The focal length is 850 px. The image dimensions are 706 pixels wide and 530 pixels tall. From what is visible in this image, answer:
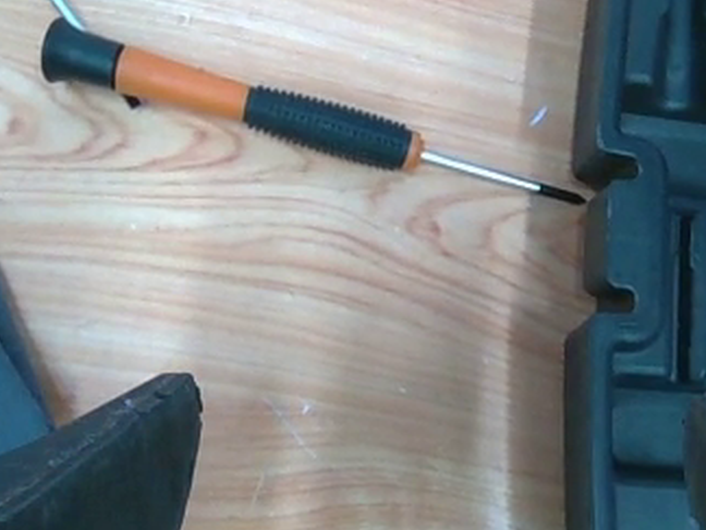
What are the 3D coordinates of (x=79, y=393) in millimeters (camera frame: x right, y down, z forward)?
(-67, 32, 216)

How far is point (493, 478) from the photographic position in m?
0.218

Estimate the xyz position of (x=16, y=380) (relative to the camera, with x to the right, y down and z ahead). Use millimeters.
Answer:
(-76, 26, 201)

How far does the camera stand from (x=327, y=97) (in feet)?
0.775

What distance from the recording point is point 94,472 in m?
0.109

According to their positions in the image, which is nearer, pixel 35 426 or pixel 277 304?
pixel 35 426

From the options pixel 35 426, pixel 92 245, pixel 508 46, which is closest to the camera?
pixel 35 426

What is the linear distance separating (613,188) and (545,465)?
0.075 metres

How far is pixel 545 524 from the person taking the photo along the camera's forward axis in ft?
0.711

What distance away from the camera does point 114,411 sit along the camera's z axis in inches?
5.07

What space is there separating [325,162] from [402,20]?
1.87 inches

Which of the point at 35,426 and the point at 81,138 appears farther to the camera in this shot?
the point at 81,138

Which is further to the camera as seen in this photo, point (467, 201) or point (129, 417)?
point (467, 201)

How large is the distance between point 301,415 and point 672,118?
0.127 meters

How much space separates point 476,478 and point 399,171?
85 millimetres

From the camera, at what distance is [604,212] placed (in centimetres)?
20.0

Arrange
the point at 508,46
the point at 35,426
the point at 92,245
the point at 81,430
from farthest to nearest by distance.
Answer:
the point at 508,46, the point at 92,245, the point at 35,426, the point at 81,430

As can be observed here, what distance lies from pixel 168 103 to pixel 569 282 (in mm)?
115

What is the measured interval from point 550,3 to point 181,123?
11.1cm

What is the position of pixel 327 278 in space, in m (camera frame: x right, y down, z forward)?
(-0.006, 0.004, 0.226)

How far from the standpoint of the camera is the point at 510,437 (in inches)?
8.69

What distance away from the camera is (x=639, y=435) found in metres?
0.209

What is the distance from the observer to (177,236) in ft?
0.739
